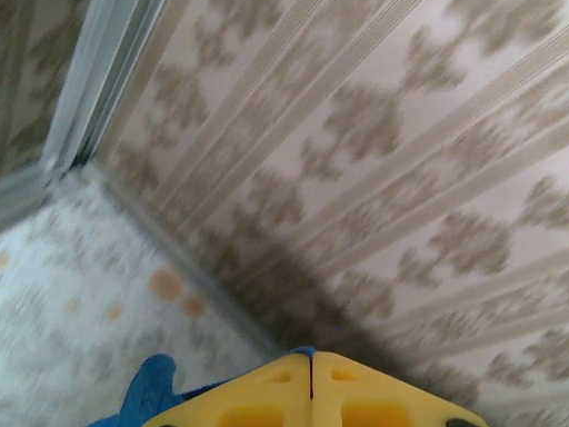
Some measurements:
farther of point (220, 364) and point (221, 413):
Point (220, 364).
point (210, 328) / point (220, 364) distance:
4 cm.
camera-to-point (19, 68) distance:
38 cm.
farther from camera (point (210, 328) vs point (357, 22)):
Point (210, 328).
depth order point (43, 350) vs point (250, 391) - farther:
Point (43, 350).
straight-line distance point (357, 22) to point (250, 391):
31 cm.
